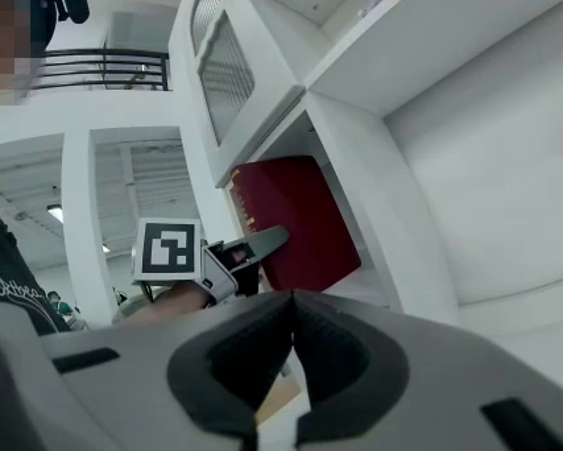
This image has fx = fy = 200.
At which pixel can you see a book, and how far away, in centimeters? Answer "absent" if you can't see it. (296, 219), 29.9 cm
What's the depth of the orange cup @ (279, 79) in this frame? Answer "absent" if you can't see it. absent
